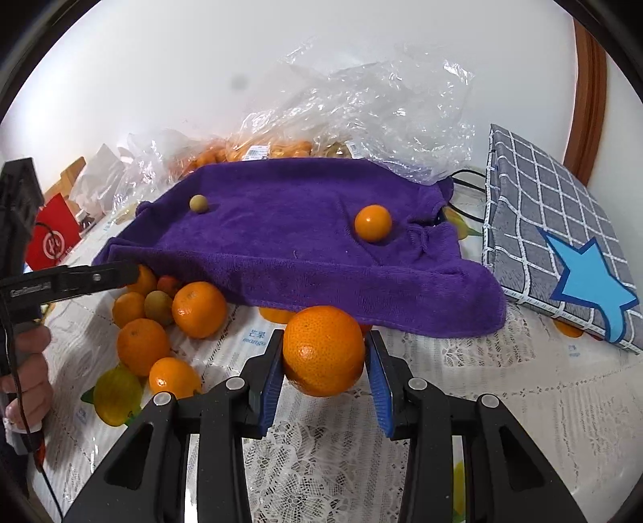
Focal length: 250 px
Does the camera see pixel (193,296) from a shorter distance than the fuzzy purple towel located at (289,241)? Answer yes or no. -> yes
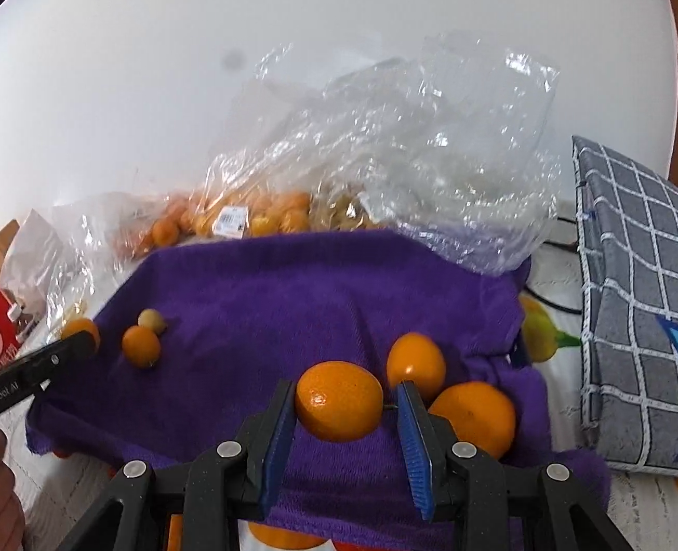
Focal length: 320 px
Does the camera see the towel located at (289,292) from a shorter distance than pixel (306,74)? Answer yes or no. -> yes
